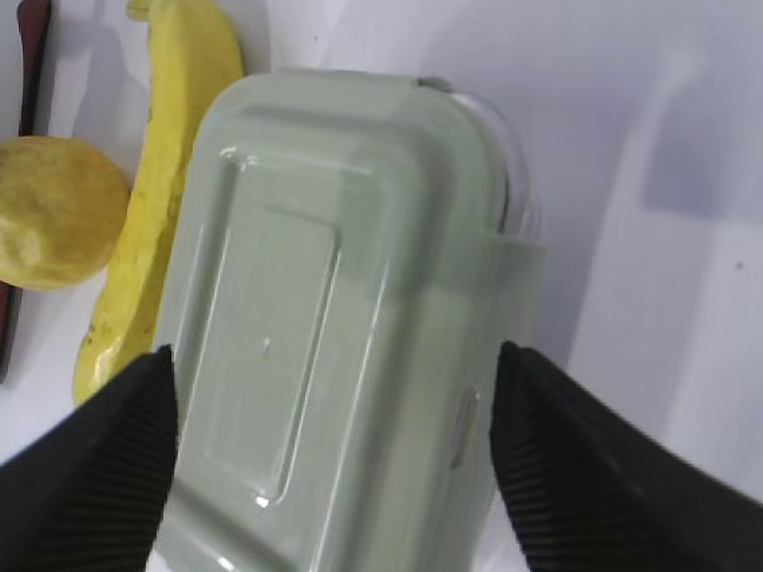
(1) To bring the lunch box lid @ (335, 318) into the middle of the view after focusing on the banana @ (154, 210), should I tell the operator to pan right or left?
A. right B. left
Solution: A
(2) If the banana @ (154, 210) were perfectly sharp in this shot, would any blur on the lunch box lid @ (335, 318) come from it being in front of the focus or behind the focus?
A. in front of the focus B. behind the focus
Solution: A
(3) If this photo were printed and then turned round through a full circle, which side would the banana @ (154, 210) be on, right or left?
A. left B. right
Solution: A
